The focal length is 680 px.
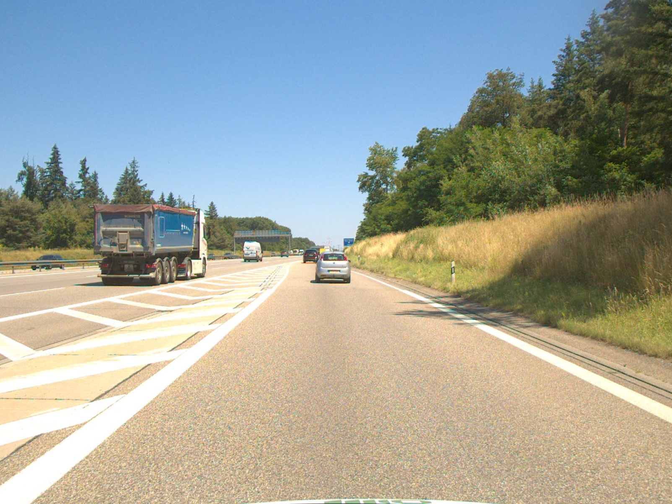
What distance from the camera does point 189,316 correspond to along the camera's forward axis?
16.0 meters

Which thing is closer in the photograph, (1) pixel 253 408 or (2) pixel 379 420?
(2) pixel 379 420

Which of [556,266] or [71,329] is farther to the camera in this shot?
[556,266]

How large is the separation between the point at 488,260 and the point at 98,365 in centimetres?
2043

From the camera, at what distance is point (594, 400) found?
23.3 feet

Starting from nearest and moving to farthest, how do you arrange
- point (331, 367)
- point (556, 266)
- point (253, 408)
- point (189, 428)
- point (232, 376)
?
point (189, 428)
point (253, 408)
point (232, 376)
point (331, 367)
point (556, 266)

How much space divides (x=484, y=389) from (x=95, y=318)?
10.8 metres

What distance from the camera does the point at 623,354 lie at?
9955 mm

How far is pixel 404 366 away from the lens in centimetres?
914

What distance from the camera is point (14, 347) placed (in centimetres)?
1099

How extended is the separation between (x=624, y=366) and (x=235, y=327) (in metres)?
7.58

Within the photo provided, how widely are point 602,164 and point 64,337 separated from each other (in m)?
44.4

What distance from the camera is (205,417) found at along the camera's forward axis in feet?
21.1

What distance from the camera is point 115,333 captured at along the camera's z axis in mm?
12726

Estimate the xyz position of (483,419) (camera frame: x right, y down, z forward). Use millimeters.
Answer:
(1361, 1476, 6266)

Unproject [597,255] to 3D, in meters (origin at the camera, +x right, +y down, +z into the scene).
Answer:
(6.54, 0.10, 16.88)

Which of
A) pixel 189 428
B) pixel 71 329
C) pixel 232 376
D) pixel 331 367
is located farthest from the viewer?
pixel 71 329

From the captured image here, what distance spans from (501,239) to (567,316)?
14194mm

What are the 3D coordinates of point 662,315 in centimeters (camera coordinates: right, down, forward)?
(575, 107, 1191)

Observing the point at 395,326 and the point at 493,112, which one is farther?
the point at 493,112

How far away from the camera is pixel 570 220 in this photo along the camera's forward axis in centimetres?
2220

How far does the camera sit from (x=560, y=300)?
53.4 ft

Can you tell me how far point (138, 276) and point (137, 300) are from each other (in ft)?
23.9
